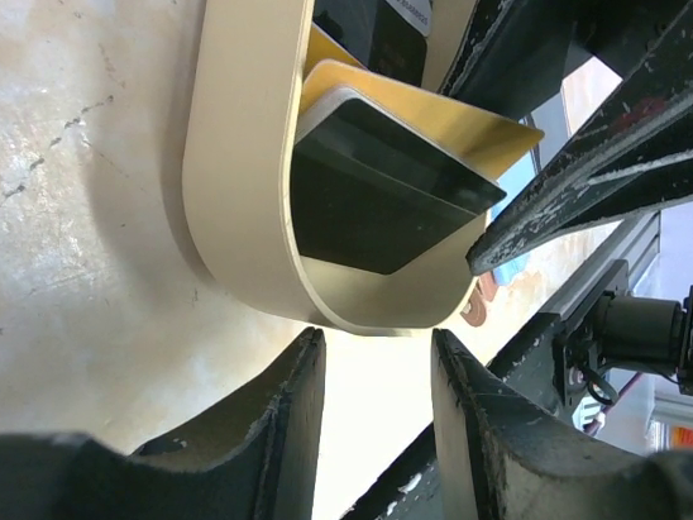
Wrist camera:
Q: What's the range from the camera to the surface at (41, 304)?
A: Roughly 123 mm
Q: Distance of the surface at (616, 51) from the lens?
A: Roughly 165 mm
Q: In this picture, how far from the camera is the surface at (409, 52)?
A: Roughly 203 mm
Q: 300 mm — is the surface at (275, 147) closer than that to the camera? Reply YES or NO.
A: YES
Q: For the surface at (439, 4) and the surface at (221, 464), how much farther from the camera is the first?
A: Roughly 156 mm
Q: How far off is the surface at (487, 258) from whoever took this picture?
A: Roughly 148 mm
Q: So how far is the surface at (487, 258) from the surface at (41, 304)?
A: Roughly 109 mm
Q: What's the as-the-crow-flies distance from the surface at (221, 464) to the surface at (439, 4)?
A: Roughly 203 mm
